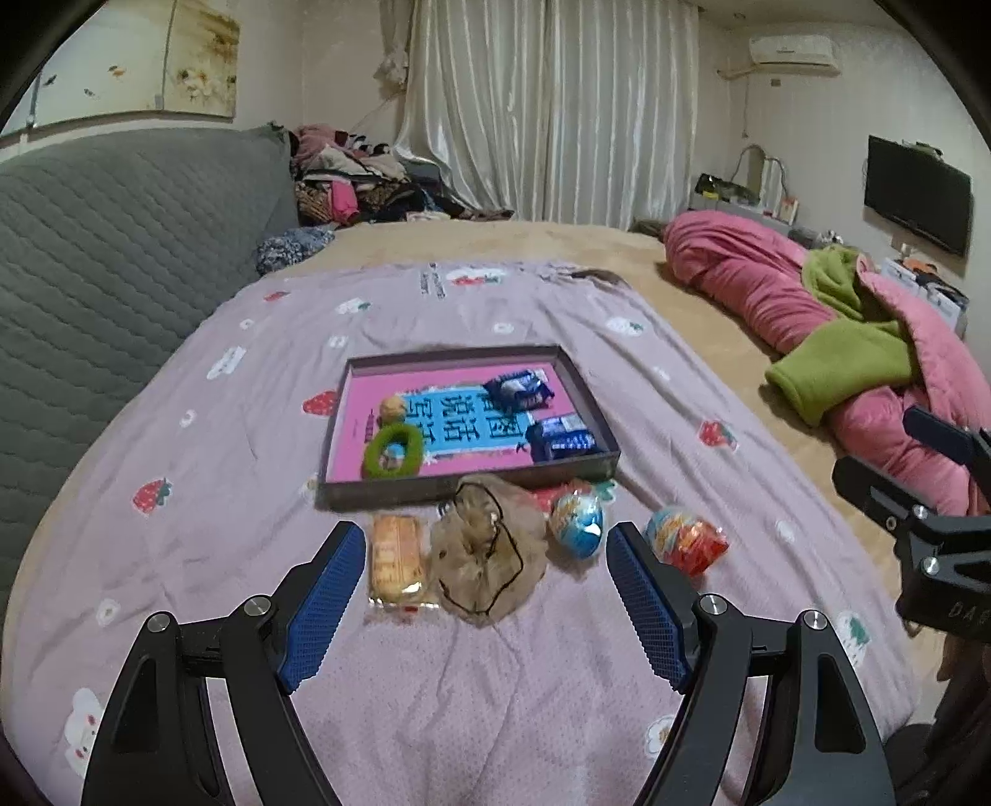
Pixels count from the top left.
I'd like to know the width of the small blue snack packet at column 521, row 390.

2.8 inches.

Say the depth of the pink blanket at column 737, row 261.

29.1 inches.

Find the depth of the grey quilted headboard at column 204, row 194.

28.3 inches.

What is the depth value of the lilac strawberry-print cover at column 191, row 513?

12.0 inches.

